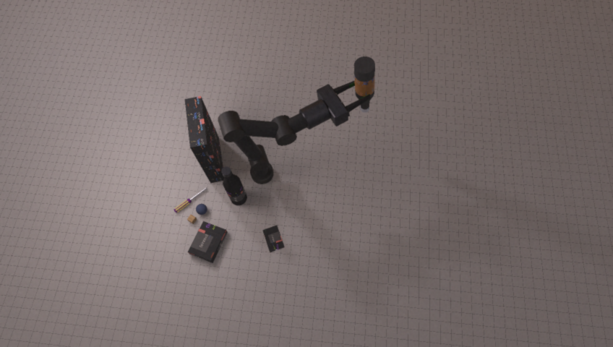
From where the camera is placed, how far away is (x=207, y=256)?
151.8cm

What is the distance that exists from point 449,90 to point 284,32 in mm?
736

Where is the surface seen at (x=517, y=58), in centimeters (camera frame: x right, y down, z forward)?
(86.3, -46.8, 184.7)

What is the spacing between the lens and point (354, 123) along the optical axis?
1.750 m

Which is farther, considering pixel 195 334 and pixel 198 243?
pixel 198 243

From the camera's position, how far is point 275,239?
156.6cm

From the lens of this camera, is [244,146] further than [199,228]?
No

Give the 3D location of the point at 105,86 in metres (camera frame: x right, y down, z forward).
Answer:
(-0.832, -0.360, 1.870)

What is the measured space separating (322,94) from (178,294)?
807 millimetres

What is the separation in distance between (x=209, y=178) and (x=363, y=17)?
38.56 inches

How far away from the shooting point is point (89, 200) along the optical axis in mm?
1656

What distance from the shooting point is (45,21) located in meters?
2.034

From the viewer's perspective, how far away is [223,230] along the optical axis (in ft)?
5.100

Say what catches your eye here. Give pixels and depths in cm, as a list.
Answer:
- bottle (364, 79): 130.7 cm
- screwdriver (186, 202): 161.9 cm
- box (204, 139): 142.3 cm

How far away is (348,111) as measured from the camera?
4.453 ft

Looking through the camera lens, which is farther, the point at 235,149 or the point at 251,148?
the point at 235,149

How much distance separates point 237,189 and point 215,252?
0.227 m

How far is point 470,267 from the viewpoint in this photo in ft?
4.924
